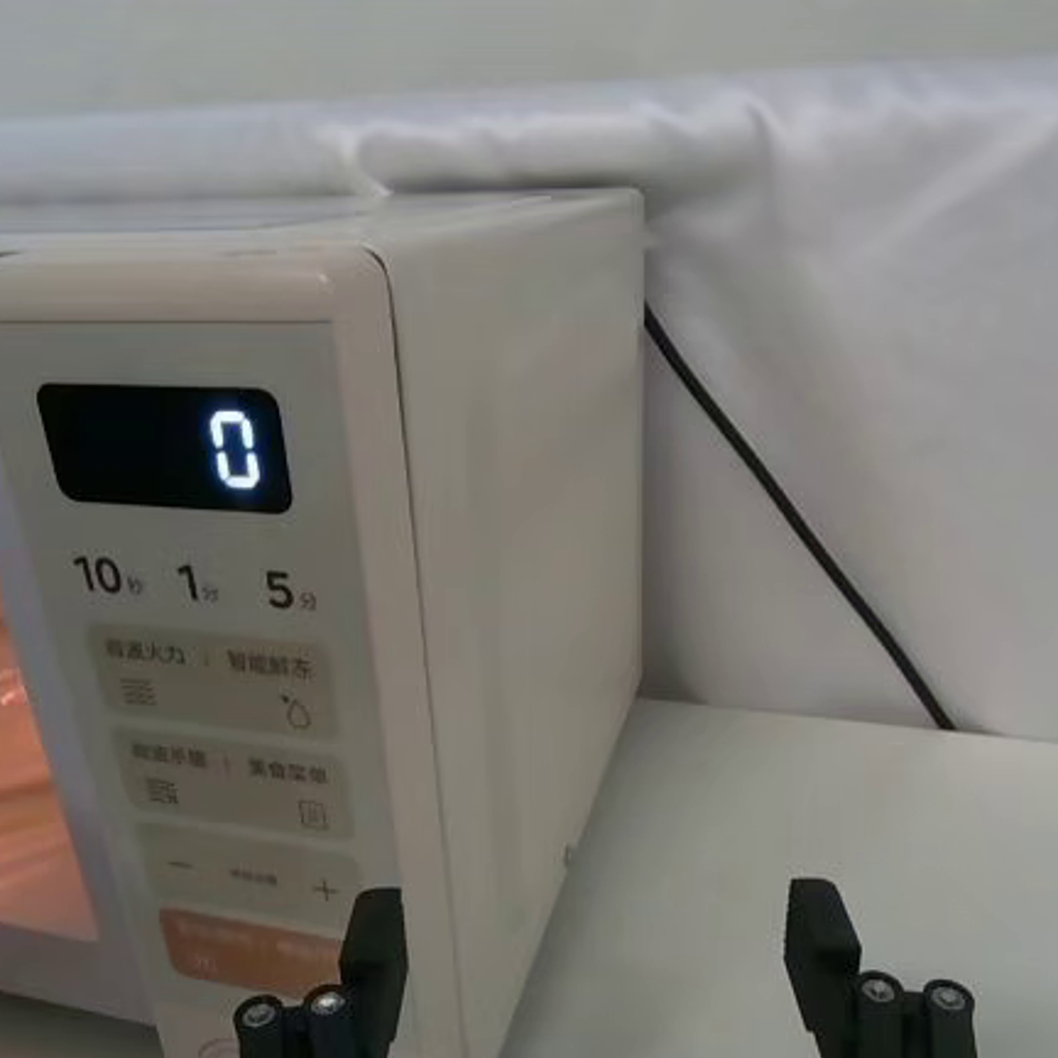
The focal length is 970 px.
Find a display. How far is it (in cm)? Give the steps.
Position in the image: (135, 446)
Edge pixels: (161, 504), (167, 387)
Apparent span = √((167 - 161)² + (504 - 387)²) = 117 px
Actual span ≈ 2.4 cm
Depth = focal length × actual span / apparent span = 970 × 2.4 / 117 = 19.9 cm
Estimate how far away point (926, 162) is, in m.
0.377
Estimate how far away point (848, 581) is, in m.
0.471
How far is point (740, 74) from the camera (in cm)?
39.6
